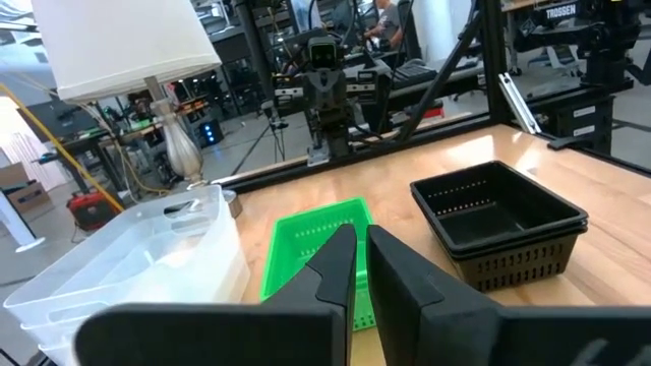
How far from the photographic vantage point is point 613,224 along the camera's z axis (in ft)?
1.102

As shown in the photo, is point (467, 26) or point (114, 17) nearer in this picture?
point (114, 17)

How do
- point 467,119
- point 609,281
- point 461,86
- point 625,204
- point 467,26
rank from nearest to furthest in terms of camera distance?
point 609,281 < point 625,204 < point 467,26 < point 467,119 < point 461,86

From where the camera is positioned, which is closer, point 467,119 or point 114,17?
point 114,17

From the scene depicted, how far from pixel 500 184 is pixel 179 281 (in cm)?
36.9

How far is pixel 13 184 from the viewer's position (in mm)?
4013

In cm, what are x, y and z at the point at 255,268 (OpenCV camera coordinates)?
(-10.1, 11.6, 46.1)

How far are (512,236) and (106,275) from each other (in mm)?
421

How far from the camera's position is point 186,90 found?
503.6 cm

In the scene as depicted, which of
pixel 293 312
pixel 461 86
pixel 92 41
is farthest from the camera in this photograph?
pixel 461 86

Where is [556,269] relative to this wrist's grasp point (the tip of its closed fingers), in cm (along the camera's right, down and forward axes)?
(19.7, 5.7, 18.6)

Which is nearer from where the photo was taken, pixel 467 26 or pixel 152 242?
pixel 152 242

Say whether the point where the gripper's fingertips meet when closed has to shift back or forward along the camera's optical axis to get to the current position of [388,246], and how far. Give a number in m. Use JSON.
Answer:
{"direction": "back", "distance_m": 0.024}

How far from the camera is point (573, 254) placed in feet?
1.032

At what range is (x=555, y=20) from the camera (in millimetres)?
800

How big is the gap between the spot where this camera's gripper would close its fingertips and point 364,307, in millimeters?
213

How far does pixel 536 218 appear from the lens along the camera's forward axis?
1.111 ft

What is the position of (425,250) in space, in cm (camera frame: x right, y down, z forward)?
(11.5, 7.7, 39.0)

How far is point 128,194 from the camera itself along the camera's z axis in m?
4.308

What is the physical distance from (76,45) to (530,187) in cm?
59.0

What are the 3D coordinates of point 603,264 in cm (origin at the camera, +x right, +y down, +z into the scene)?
(24.8, 7.1, 29.3)

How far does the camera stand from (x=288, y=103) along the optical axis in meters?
0.577

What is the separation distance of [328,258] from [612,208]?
0.419 meters

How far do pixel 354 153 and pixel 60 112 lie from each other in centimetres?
421.7

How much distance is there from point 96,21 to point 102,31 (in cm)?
1.3

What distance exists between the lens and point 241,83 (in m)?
4.892

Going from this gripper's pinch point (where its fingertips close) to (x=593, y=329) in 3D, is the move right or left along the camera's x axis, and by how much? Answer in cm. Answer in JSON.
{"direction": "right", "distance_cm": 1.8}
